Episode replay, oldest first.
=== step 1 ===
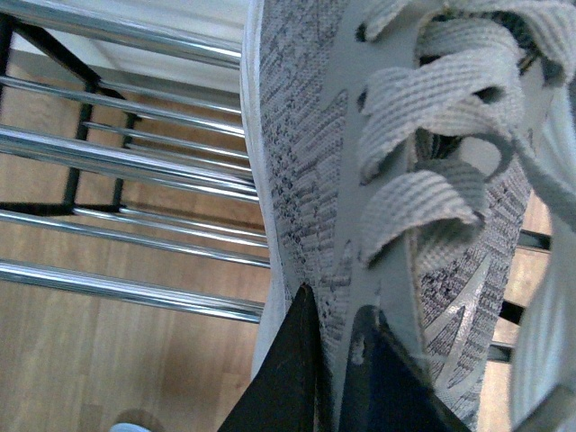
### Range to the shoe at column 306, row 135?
about 0.089 m

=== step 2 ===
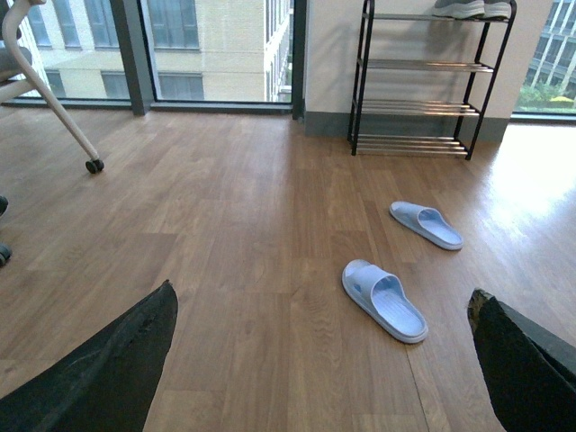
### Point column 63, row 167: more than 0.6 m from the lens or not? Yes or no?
yes

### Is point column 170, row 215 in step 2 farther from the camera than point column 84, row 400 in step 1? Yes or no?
yes

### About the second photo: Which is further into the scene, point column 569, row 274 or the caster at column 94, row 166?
the caster at column 94, row 166

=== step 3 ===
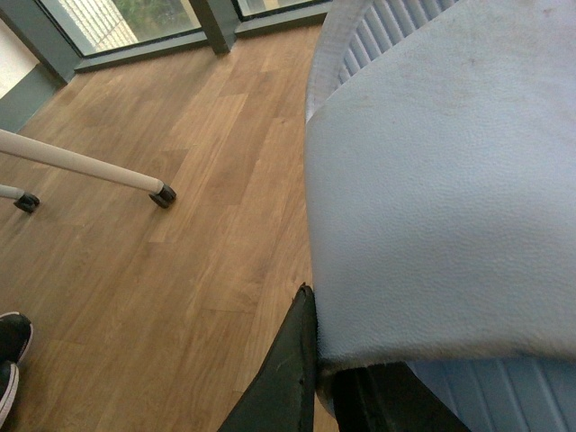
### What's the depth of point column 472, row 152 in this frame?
about 0.064 m

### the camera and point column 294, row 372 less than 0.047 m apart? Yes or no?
no

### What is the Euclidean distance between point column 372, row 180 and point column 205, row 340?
about 0.576 m

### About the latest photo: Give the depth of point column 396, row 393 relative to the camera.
about 0.059 m

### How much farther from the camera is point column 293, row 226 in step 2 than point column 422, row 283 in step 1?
0.964 m

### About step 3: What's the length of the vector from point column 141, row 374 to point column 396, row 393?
about 0.639 m

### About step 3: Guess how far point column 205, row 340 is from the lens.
about 0.591 m

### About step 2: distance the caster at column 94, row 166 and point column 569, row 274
about 1.522 m

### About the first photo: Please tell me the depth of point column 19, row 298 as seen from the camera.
about 0.657 m

